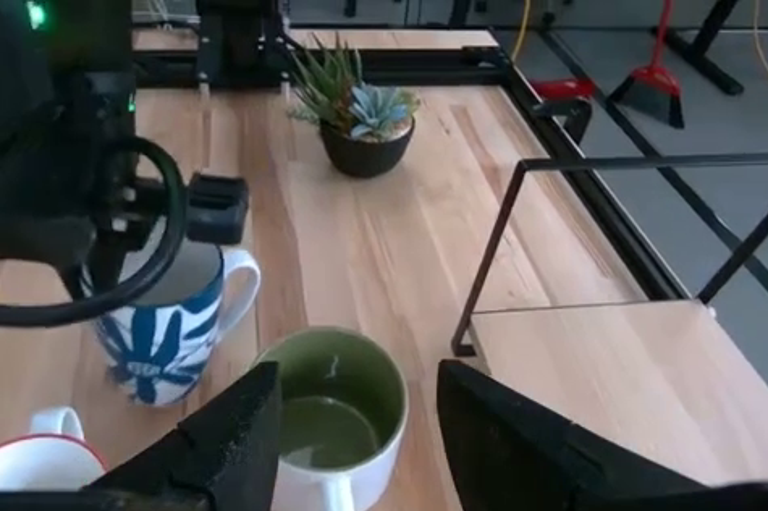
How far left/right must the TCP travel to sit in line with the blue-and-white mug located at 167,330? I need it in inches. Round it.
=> 4 inches to the left.
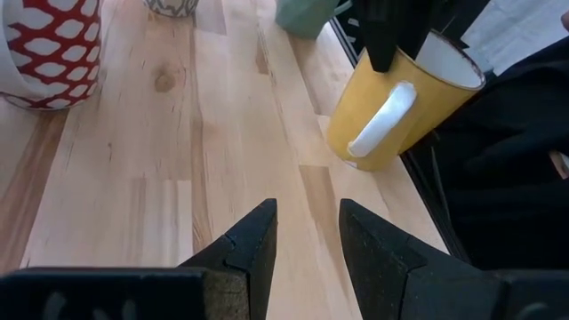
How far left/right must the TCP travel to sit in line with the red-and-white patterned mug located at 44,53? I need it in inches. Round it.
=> 6 inches to the left.
